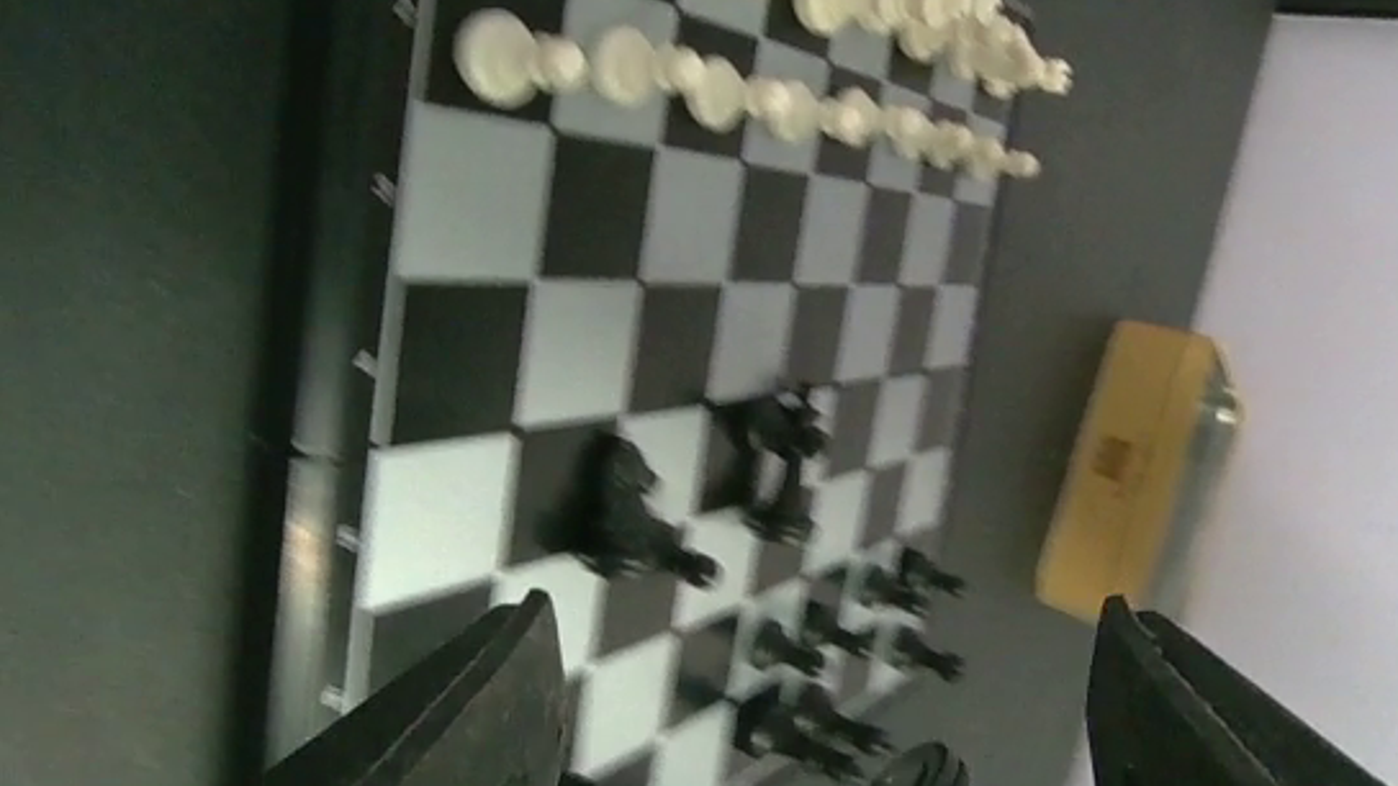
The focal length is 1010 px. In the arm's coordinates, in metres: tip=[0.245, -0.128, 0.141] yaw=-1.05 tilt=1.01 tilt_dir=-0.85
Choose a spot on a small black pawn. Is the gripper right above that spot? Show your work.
Small black pawn: pixel (772, 646)
Spot straight below the gripper: (161, 388)
Gap right in the picture: about 0.145 m
Gap up in the picture: about -0.125 m
Picture right, in the arm's axes = (cos(yaw), sin(yaw)) = (cos(-1.05), sin(-1.05)) = (0.498, -0.867)
Picture up, in the arm's axes = (-sin(yaw), cos(yaw)) = (0.867, 0.498)
Move = gap right * picture right + gap up * picture up = 0.145 * (0.498, -0.867) + (-0.125) * (0.867, 0.498) = (-0.036, -0.188) m
Target = tip + move = (0.245, -0.128) + (-0.036, -0.188) = (0.209, -0.316) m
Distance to move = sqrt((-0.036)^2 + (-0.188)^2) = 0.191 m
Lined up (within 0.02 m)? 0.191 >= 0.02, so no
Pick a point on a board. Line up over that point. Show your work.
Board: pixel (566, 268)
Spot straight below the gripper: (161, 388)
Gap right in the picture: about 0.075 m
Gap up in the picture: about 0.008 m
Picture right, in the arm's axes = (cos(yaw), sin(yaw)) = (cos(-1.05), sin(-1.05)) = (0.498, -0.867)
Picture up, in the arm's axes = (-sin(yaw), cos(yaw)) = (0.867, 0.498)
Move = gap right * picture right + gap up * picture up = 0.075 * (0.498, -0.867) + 0.008 * (0.867, 0.498) = (0.044, -0.061) m
Target = tip + move = (0.245, -0.128) + (0.044, -0.061) = (0.289, -0.189) m
Distance to move = sqrt(0.044^2 + (-0.061)^2) = 0.075 m
Lined up before moving (within 0.02 m)? 0.075 >= 0.02, so no
